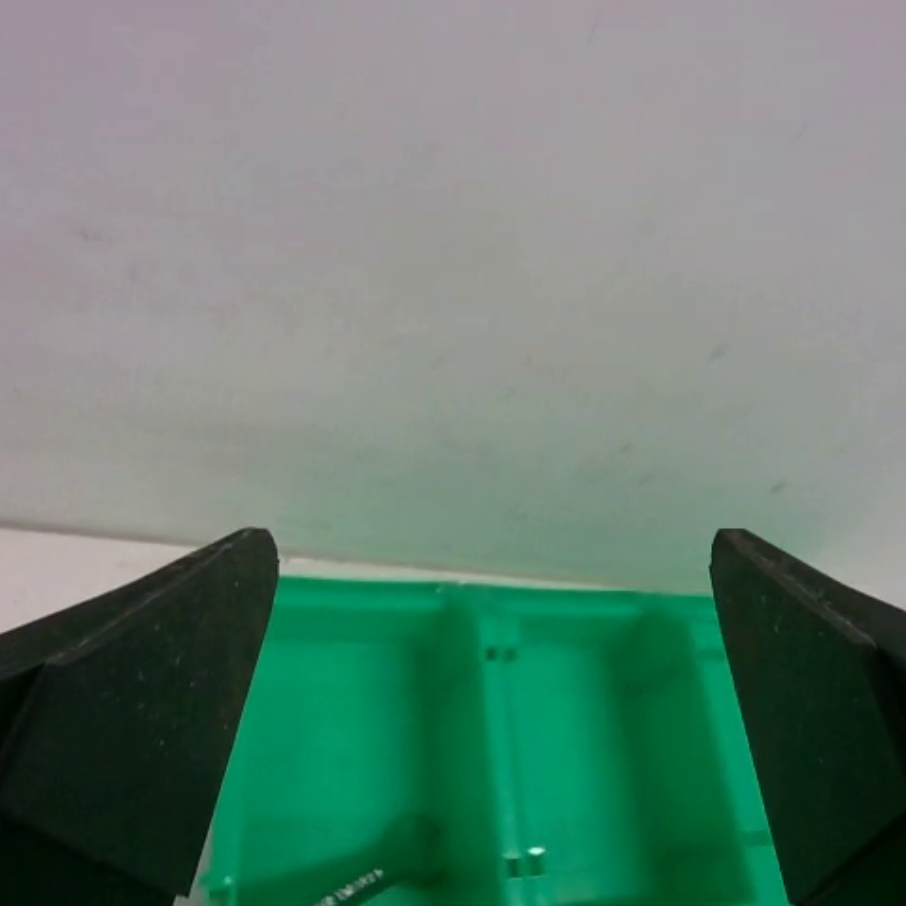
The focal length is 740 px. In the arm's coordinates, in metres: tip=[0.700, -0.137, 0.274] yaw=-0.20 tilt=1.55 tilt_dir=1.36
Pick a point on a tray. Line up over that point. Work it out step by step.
Tray: at (478, 608)
Spot straight below the gripper: (295, 812)
Gap right in the picture ≈ 0.062 m
Gap up in the picture ≈ 0.084 m
Picture right, in the arm's axes = (cos(yaw), sin(yaw)) = (cos(-0.20), sin(-0.20)) = (0.980, -0.199)
Picture up, in the arm's axes = (-sin(yaw), cos(yaw)) = (0.199, 0.980)
Move = gap right × picture right + gap up × picture up = 0.062 × (0.980, -0.199) + 0.084 × (0.199, 0.980) = (0.077, 0.070) m
Goal = tip + move = (0.700, -0.137) + (0.077, 0.070) = (0.777, -0.067) m
Length of the move = √(0.077² + 0.070²) = 0.104 m
Already lined up (within 0.02 m)? 0.104 ≥ 0.02, so no
